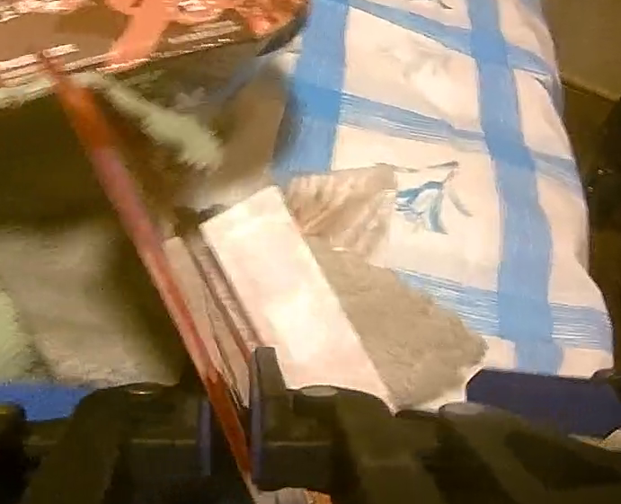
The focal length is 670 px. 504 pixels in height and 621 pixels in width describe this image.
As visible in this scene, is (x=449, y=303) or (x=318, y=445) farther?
(x=449, y=303)

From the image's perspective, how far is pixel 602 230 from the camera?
1072 millimetres

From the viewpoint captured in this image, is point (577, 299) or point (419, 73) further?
point (419, 73)

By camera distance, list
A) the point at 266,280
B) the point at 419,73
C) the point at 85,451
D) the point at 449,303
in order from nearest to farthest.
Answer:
the point at 85,451 → the point at 266,280 → the point at 449,303 → the point at 419,73

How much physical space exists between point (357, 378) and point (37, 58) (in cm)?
14.7

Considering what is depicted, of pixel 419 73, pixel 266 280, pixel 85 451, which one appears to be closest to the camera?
pixel 85 451

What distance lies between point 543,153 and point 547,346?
135 mm

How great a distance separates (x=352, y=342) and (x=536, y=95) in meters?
0.26

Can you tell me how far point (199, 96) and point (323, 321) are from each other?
0.10 meters

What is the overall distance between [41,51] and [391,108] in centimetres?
21.8

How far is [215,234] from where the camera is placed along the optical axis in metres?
0.22

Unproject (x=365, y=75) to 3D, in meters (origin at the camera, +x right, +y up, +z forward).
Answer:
(0.032, 0.100, 0.375)

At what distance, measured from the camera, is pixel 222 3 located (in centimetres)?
23.3

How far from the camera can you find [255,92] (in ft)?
1.11

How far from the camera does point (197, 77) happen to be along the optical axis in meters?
0.23

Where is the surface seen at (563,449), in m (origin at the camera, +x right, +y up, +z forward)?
(0.035, -0.028, 0.086)

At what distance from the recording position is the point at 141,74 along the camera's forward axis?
0.21 m

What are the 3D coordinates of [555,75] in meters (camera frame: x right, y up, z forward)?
(0.182, 0.125, 0.457)

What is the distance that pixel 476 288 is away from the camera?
0.986 ft

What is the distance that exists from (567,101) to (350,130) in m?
1.01

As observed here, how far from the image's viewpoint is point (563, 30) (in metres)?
1.10

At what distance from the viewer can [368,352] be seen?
23.0 centimetres

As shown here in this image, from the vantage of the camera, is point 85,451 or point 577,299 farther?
point 577,299
